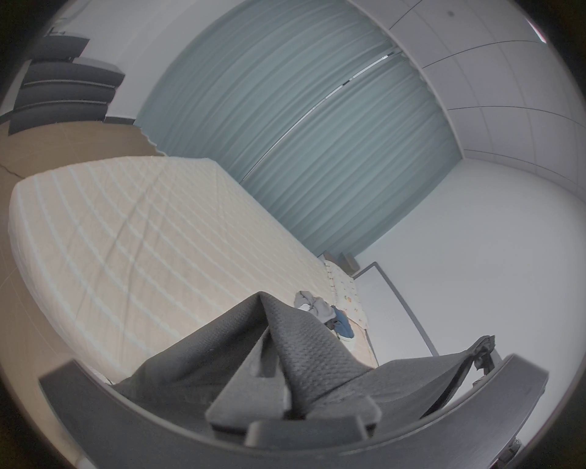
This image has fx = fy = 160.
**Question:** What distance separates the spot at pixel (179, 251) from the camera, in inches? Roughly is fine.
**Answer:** 19 inches

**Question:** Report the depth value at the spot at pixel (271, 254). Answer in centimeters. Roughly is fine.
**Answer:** 98 centimeters

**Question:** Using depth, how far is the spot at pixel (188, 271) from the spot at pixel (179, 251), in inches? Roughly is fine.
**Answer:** 3 inches

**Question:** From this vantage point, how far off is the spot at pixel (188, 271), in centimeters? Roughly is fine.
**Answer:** 45 centimeters

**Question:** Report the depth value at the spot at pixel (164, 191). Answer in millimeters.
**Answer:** 571 millimeters

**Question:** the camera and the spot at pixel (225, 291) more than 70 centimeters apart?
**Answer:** no

